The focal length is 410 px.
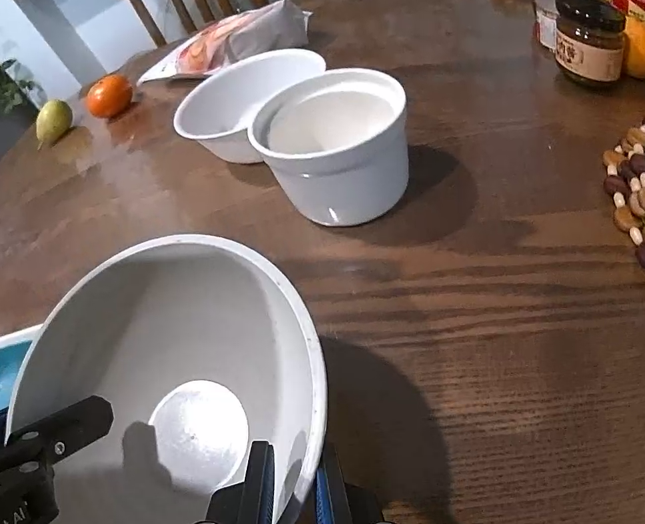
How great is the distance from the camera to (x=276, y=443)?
143 millimetres

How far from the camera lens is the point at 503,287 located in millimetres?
192

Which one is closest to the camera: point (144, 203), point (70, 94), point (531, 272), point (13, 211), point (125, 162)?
point (531, 272)

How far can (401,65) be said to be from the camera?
0.340 meters

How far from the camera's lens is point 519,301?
185 mm

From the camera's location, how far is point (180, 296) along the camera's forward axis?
16.9 centimetres

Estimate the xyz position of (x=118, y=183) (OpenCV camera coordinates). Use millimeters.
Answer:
(-191, -83, 355)

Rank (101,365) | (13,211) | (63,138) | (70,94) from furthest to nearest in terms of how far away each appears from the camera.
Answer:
(70,94), (63,138), (13,211), (101,365)

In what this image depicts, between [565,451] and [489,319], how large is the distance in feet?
0.236

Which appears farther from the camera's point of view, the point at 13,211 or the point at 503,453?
the point at 13,211

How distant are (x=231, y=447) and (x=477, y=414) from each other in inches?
4.26

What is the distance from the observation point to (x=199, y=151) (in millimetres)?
337

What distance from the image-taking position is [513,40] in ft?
1.113

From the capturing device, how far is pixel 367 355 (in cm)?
19.0

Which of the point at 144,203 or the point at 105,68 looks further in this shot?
the point at 105,68

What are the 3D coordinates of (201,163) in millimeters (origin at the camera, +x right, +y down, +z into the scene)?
(-98, -85, 326)

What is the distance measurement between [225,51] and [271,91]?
0.077 metres

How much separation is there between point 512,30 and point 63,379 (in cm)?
48.5

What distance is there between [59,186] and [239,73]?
0.854 ft

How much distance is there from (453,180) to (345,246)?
80 mm

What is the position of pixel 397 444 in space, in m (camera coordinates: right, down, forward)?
(0.033, 0.076, 0.161)

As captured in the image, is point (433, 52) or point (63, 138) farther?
point (63, 138)

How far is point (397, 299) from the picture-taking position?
203mm
